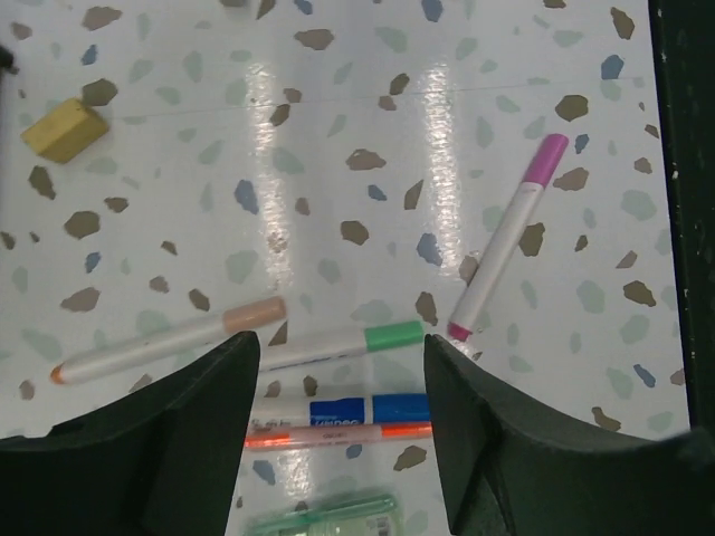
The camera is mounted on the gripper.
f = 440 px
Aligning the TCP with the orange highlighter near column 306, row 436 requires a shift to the left.
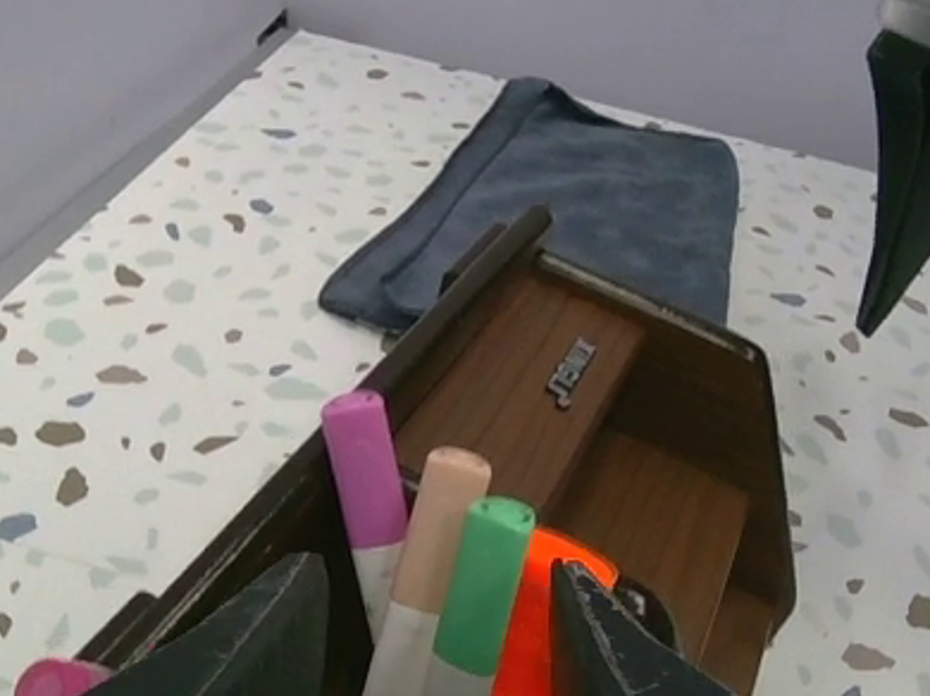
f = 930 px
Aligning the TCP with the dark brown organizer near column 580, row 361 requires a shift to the right.
